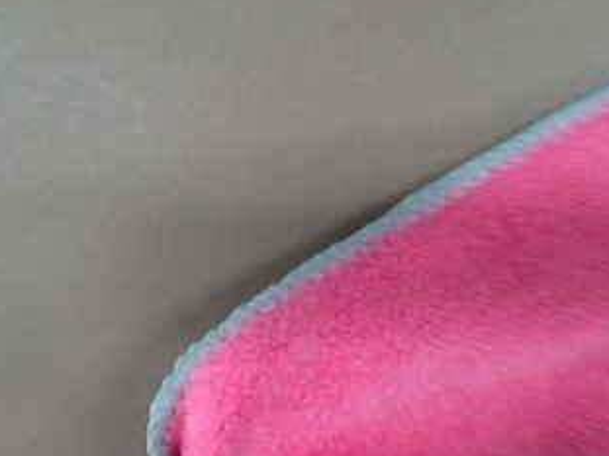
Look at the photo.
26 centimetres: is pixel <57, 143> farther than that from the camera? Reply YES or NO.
NO
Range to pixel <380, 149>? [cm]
17.6 centimetres
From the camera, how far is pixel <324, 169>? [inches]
6.9 inches
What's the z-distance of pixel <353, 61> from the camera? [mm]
174 millimetres
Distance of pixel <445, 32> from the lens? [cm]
17.5 centimetres
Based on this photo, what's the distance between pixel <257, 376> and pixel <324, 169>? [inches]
2.0 inches
